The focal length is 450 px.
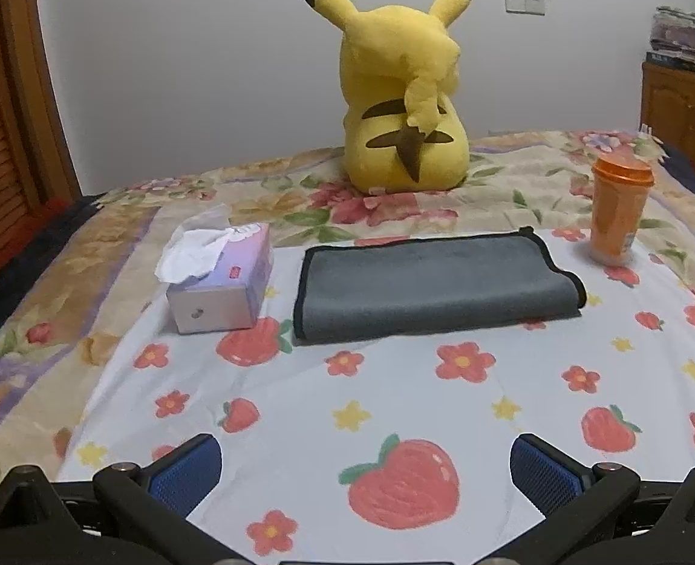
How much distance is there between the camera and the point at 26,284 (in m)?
0.61

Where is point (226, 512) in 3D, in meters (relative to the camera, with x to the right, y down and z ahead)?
(-0.088, 0.160, 0.280)

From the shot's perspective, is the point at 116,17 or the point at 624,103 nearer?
the point at 116,17

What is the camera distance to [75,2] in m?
1.36

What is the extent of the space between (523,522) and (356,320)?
24.5 centimetres

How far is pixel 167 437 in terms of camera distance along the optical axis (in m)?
0.35

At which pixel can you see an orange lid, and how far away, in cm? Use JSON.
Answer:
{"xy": [624, 169], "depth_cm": 45.0}

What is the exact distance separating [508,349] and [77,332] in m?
0.53

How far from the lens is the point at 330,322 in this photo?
434 mm

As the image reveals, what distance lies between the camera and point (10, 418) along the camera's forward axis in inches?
14.61

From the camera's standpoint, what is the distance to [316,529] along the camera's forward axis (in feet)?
0.87

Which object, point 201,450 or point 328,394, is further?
point 328,394

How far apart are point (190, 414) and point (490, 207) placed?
57.9 cm

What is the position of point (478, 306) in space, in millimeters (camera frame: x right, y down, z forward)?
(130, 22, 434)

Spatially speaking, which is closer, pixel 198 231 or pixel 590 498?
pixel 590 498

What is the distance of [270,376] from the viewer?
40.4cm

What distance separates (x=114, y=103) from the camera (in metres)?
1.62

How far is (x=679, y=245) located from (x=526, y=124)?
1.36 meters
